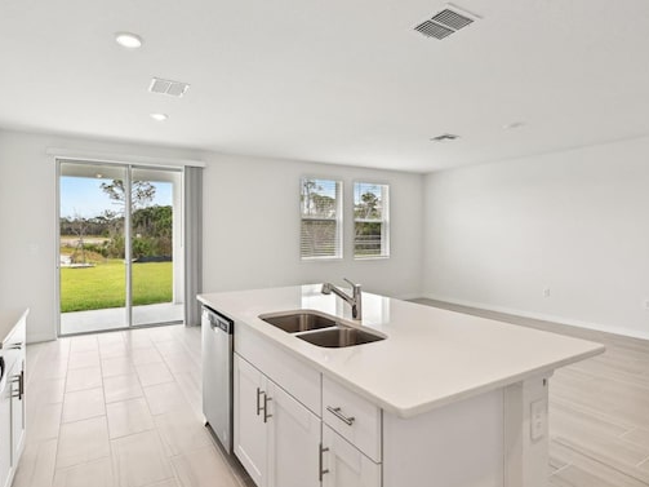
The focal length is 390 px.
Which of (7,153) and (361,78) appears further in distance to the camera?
(7,153)

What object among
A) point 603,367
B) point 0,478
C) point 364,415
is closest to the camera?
point 364,415

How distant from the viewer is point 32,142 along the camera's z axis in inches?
174

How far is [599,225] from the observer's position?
5.62 metres

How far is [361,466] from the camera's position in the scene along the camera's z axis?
125cm

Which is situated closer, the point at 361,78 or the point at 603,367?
the point at 361,78

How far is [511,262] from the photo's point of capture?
6.68 m

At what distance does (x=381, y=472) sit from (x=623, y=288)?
223 inches

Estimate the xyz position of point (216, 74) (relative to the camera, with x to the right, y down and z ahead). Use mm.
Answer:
(-847, -1316, 2903)

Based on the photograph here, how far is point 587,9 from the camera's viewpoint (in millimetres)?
2200

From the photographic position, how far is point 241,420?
2.11 m

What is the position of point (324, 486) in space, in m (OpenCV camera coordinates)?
(-0.01, 0.88, 1.43)

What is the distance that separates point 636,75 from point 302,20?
2.73 metres

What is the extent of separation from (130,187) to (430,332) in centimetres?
466

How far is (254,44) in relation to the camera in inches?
97.0

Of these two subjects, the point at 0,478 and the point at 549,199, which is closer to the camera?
the point at 0,478

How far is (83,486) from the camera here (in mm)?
2029

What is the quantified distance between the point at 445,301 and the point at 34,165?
705 cm

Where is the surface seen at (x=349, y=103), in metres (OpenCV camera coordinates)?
(0.22, -1.34, 3.69)

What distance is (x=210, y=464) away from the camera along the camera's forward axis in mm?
2263

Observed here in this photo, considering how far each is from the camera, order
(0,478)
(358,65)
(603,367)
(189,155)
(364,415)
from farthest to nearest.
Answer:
(189,155)
(603,367)
(358,65)
(0,478)
(364,415)

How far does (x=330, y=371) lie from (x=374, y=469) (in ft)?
1.01

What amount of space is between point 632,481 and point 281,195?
5175mm
